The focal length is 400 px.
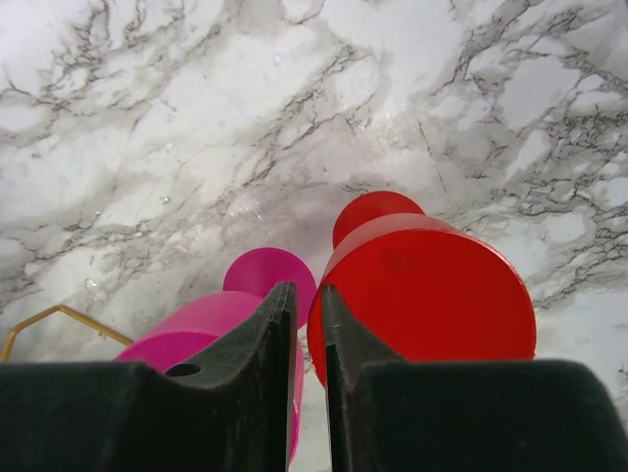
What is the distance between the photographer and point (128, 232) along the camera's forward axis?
321 millimetres

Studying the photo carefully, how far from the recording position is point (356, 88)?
11.39 inches

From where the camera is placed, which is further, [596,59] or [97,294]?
[97,294]

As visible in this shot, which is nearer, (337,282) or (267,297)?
(267,297)

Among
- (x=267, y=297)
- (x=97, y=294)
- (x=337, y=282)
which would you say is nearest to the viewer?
(x=267, y=297)

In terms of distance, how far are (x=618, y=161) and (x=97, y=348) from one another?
436 mm

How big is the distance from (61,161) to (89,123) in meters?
0.039

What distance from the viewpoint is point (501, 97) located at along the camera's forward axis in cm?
28.4

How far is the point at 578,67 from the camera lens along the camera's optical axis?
0.907 feet

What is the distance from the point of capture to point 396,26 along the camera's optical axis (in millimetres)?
280

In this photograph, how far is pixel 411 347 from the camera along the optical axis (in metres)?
0.155

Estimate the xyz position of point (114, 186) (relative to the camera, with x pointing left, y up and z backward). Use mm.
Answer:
(155, 38, -315)

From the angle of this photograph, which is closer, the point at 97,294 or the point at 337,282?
the point at 337,282

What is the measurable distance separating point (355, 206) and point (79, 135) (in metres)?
0.216

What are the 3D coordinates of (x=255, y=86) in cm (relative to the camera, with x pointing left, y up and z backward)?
(4.2, 10.8, -29.4)

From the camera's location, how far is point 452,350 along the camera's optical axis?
0.502ft

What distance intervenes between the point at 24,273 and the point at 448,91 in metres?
0.364

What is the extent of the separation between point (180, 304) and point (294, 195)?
13.0 centimetres

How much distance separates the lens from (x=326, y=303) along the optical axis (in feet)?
0.396

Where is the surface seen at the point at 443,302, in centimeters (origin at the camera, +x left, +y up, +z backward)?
(-4.9, -2.5, -15.1)

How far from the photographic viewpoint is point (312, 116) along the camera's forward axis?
0.968 ft

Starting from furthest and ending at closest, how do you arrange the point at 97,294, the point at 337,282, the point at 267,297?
the point at 97,294
the point at 337,282
the point at 267,297

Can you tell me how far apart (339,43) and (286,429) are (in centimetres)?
25.6
